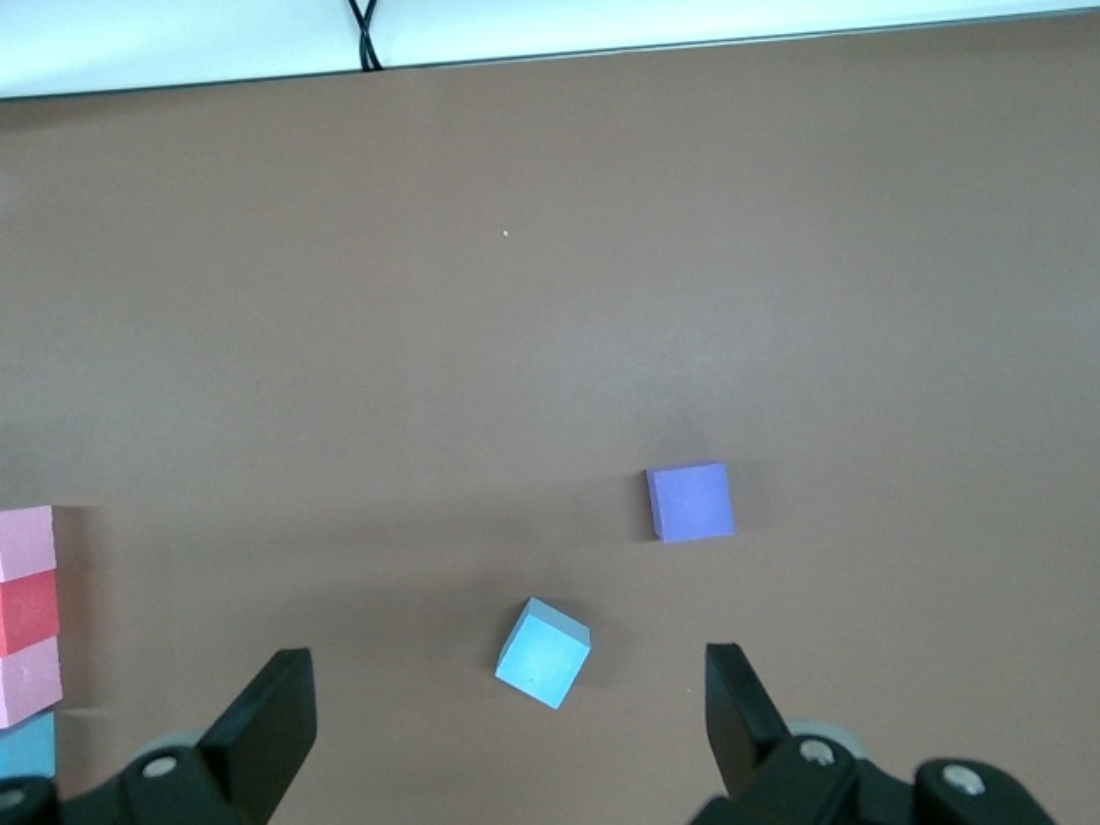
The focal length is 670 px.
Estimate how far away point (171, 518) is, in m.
0.616
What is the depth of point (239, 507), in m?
0.615
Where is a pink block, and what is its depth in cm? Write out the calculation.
Position in the image: (24, 528)
Edge pixels: (24, 509), (28, 574)
Span in pixels = √((28 - 24)² + (574 - 509)²) = 65 px
Actual span ≈ 5.8 cm
Distance from the camera = focal length · actual span / span in pixels = 670 · 5.8 / 65 = 59.8 cm
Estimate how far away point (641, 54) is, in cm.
61.5
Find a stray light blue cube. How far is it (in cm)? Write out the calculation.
Position in the image: (547, 645)
Edge pixels: (524, 691), (565, 615)
Span in pixels = √((565 - 524)² + (691 - 615)²) = 86 px
Actual span ≈ 7.0 cm
Distance from the camera = focal length · actual span / span in pixels = 670 · 7.0 / 86 = 54.5 cm
